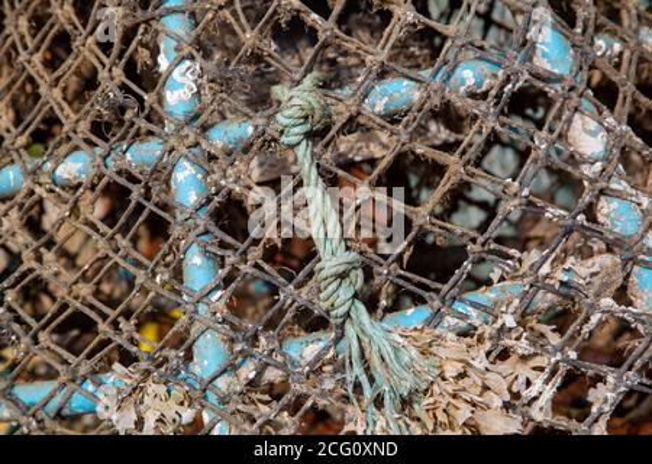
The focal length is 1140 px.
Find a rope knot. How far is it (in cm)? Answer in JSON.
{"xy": [300, 109], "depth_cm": 66.3}
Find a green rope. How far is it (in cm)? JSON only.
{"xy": [348, 273], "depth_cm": 66.0}
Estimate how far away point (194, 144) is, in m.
0.72
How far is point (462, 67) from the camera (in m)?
0.71
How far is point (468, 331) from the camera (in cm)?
73.4
